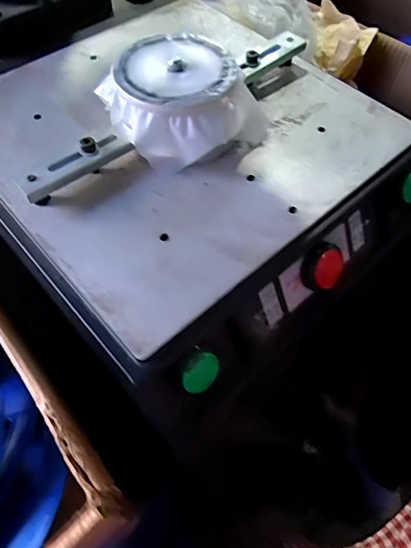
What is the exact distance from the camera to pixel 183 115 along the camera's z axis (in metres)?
0.337

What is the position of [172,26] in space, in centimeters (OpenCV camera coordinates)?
(-4.1, -30.6, 50.5)

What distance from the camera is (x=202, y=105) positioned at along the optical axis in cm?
33.8

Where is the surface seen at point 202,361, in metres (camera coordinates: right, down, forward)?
(-0.002, 0.066, 0.306)

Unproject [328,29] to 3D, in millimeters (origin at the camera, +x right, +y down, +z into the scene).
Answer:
(175, -346, 579)

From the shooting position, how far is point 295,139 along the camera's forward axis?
397 millimetres

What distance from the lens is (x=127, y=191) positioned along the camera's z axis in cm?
35.5

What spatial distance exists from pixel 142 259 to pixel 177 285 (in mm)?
36

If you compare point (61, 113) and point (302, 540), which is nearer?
point (61, 113)

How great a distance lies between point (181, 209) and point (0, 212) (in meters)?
0.156

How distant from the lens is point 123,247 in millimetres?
325

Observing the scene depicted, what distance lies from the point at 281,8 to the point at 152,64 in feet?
1.003

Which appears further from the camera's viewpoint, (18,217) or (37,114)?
(37,114)

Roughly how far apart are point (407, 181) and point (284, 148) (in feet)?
0.445

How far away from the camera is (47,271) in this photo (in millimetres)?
321

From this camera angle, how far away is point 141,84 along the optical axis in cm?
34.4

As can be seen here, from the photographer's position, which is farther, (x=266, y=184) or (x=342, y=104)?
(x=342, y=104)

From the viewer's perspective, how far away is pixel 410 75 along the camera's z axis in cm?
57.6

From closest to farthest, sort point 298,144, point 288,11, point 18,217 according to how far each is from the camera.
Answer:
point 18,217
point 298,144
point 288,11

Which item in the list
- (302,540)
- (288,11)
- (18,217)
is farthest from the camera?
(288,11)

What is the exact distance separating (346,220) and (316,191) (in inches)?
1.75

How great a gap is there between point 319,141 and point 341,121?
3.9cm

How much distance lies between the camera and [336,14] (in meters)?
0.577
